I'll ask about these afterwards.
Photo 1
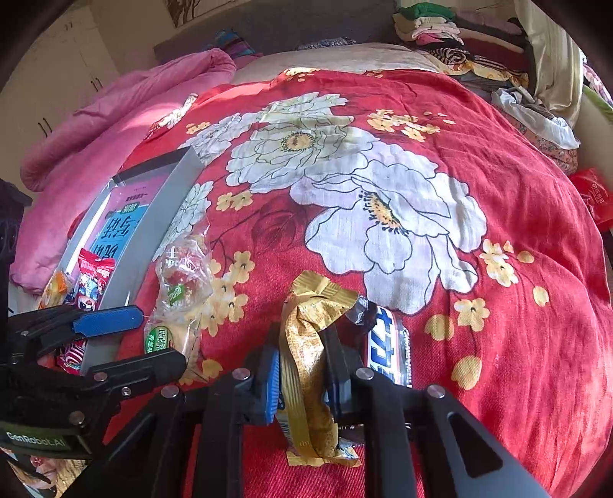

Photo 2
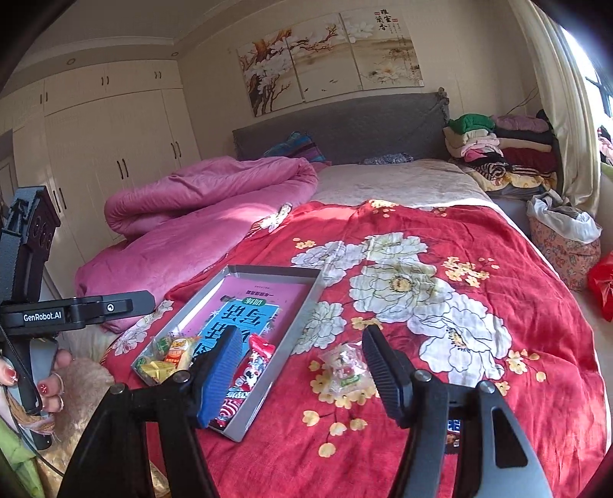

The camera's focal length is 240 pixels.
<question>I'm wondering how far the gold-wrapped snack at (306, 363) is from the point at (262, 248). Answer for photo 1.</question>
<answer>0.086 m</answer>
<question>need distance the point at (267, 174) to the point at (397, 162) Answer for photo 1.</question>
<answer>0.118 m</answer>
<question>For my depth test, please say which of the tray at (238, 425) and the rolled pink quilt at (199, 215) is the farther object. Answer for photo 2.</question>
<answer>the rolled pink quilt</answer>
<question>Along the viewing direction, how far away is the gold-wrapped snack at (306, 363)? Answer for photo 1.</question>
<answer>0.096 m</answer>
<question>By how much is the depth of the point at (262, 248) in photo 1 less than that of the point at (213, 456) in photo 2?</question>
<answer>0.026 m</answer>
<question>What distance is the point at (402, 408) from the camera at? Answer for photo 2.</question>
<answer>0.063 m</answer>
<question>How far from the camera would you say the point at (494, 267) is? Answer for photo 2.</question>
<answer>0.322 m</answer>
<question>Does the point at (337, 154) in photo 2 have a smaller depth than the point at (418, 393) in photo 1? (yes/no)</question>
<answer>no</answer>
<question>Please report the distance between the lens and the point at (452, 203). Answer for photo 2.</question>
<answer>0.671 m</answer>
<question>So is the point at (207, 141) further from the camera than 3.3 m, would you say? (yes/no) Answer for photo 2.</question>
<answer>no</answer>
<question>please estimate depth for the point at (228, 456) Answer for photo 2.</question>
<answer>0.181 m</answer>
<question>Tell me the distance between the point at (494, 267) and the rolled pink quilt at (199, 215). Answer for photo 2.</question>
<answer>0.850 m</answer>
